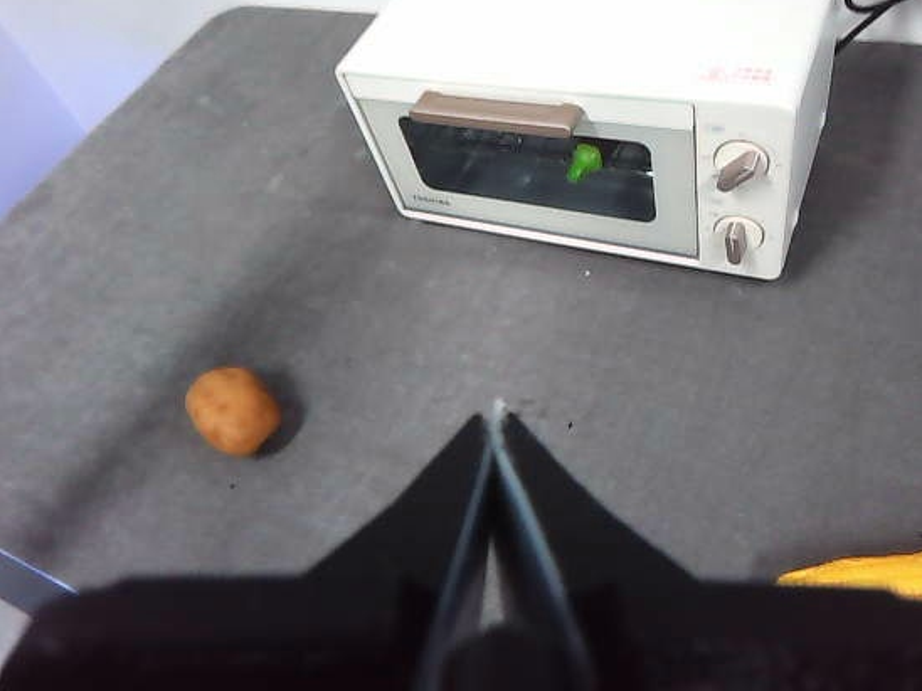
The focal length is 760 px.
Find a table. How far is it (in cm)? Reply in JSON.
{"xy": [367, 321], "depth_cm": 70.4}
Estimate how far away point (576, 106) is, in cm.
54.3
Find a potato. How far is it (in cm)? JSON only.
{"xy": [233, 411], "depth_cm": 60.8}
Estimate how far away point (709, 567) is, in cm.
51.0
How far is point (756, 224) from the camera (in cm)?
56.8
